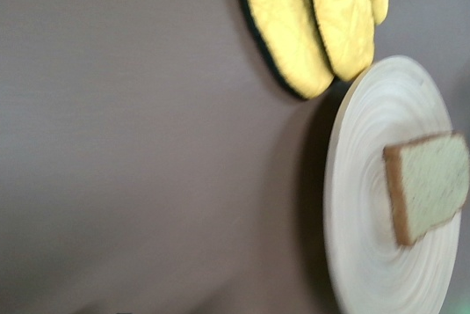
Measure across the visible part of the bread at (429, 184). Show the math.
Real size ~ 10.5 cm
Edges: (423, 137), (436, 225)
Size in the image = sqrt((436 - 423)**2 + (225 - 137)**2) = 89 px
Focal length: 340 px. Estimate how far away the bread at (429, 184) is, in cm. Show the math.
Depth = focal length * real size / size in the image = 340 * 10.5 / 89 = 40.1 cm
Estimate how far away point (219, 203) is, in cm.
22.9
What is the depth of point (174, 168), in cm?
20.6
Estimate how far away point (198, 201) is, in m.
0.218
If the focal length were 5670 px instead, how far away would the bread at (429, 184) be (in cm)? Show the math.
Depth = focal length * real size / size in the image = 5670 * 10.5 / 89 = 668.9 cm
